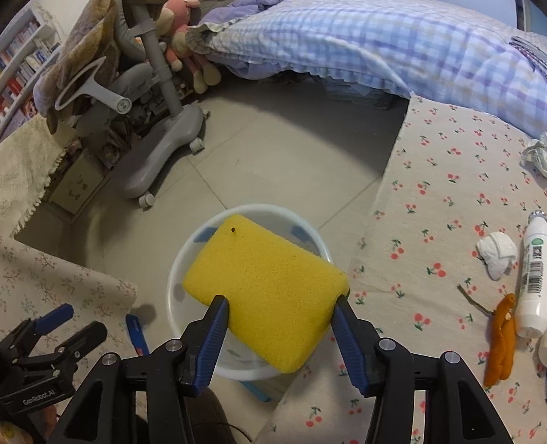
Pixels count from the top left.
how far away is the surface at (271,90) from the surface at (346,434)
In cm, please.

126.5

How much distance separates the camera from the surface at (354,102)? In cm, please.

78.7

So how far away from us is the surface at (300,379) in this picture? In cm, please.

15.5

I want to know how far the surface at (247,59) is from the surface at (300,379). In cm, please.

102.3

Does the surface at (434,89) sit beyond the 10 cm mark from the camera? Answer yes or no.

Yes.

